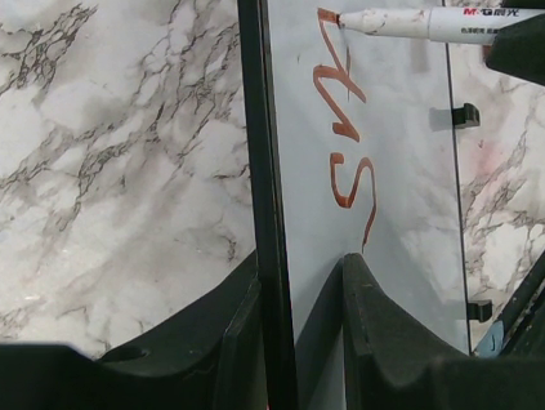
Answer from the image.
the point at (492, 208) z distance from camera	0.40 m.
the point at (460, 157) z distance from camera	0.40 m.
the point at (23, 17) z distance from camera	0.33 m.
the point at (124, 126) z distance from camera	0.34 m.
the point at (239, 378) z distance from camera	0.09 m.
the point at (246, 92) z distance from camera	0.11 m.
